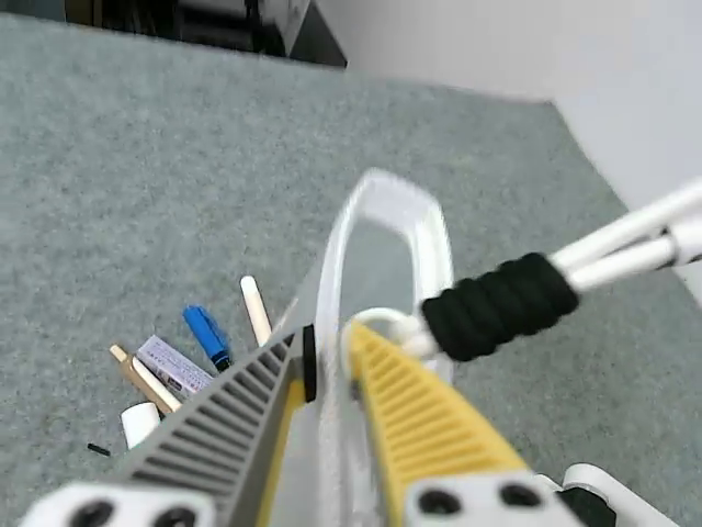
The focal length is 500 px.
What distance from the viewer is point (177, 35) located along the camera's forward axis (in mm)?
1573

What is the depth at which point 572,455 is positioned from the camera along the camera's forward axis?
41.5 centimetres

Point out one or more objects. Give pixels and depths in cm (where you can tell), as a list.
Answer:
- blue pen (205, 335): 33.9 cm
- pencil (136, 379): 31.1 cm
- pouch (385, 236)
- black knot (500, 307)

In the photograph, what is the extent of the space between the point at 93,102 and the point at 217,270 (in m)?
0.188

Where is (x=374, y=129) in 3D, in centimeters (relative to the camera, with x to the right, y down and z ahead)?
(4.0, -14.6, 56.5)

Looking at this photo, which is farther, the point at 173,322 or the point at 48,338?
the point at 173,322

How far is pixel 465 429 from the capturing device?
9.4cm

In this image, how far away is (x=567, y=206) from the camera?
0.640 meters

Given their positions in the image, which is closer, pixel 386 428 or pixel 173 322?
pixel 386 428

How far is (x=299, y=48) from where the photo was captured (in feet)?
5.213

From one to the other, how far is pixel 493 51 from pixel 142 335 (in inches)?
34.84

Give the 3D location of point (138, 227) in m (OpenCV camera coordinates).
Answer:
(-0.149, -0.022, 0.373)

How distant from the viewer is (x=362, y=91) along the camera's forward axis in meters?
0.599

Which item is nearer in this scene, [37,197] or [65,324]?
[65,324]

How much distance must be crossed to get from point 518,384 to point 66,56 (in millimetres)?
490

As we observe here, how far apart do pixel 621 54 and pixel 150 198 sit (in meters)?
0.728

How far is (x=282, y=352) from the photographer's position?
0.122 meters

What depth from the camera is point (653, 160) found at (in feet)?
2.359
